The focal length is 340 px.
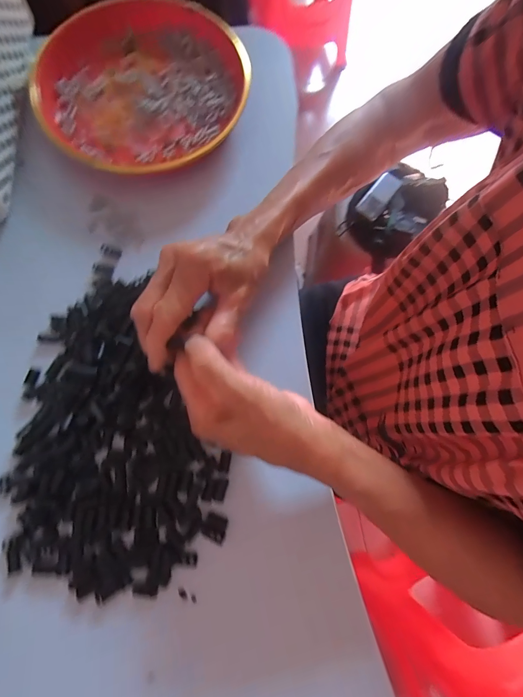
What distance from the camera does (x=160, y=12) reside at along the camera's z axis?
0.379 m

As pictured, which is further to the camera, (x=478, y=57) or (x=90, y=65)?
(x=90, y=65)

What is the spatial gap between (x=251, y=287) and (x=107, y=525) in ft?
0.720

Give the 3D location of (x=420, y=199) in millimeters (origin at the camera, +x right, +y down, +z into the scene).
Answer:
(360, -338, 774)

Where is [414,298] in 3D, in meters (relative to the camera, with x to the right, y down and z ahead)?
(0.136, -0.045, 0.303)

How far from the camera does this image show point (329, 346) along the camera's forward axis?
1.443ft

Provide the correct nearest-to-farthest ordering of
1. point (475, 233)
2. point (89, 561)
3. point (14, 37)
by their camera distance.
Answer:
1. point (475, 233)
2. point (89, 561)
3. point (14, 37)

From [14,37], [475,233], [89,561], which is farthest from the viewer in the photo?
[14,37]

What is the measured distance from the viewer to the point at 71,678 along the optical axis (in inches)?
9.83

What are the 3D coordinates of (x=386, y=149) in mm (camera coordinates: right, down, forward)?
(125, -199, 340)

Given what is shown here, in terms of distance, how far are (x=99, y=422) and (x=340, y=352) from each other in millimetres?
283

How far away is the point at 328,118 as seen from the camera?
1.373 m

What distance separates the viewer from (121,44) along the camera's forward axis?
378 mm

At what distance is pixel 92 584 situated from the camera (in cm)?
24.9

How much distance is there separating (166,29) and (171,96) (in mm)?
89

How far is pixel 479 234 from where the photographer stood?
0.218 metres

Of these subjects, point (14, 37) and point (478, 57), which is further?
point (14, 37)

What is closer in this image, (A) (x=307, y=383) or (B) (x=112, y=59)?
(A) (x=307, y=383)

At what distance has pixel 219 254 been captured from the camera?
24.2 centimetres

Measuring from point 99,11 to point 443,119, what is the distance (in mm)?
378

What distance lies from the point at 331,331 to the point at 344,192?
17.1 centimetres

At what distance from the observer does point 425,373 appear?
0.259 m

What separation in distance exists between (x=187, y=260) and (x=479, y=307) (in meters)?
0.189
